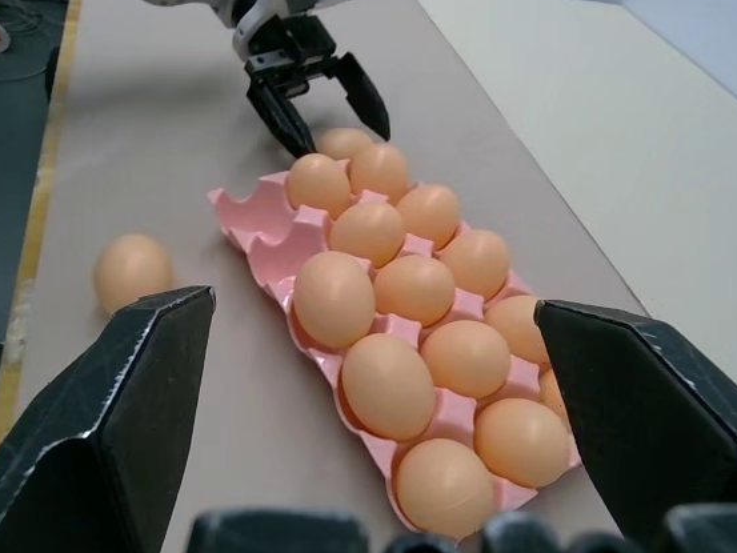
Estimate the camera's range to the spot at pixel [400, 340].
approx. 25.0 centimeters
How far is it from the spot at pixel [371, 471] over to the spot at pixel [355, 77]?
approx. 29.3 centimeters
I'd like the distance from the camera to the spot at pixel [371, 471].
approx. 25.3 centimeters
